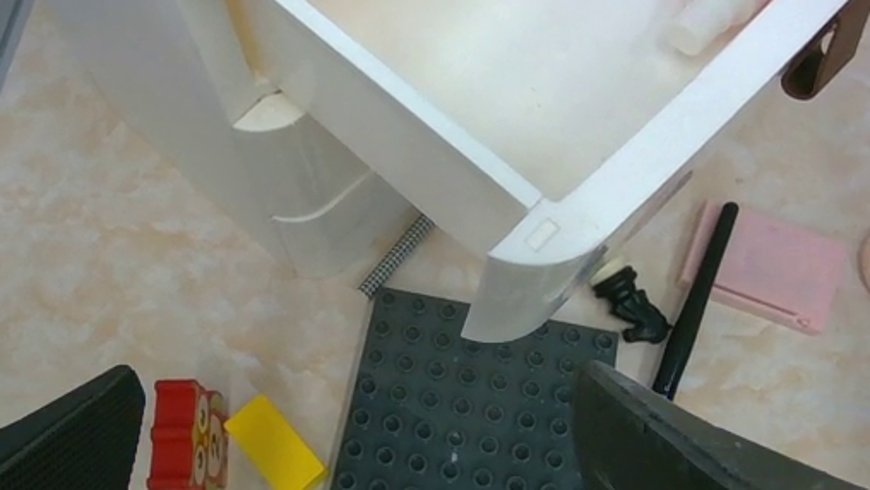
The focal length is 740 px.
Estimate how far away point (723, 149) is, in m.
0.42
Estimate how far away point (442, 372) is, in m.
0.38
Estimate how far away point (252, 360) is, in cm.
40.1
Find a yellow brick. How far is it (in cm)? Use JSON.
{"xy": [290, 465], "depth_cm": 35.5}
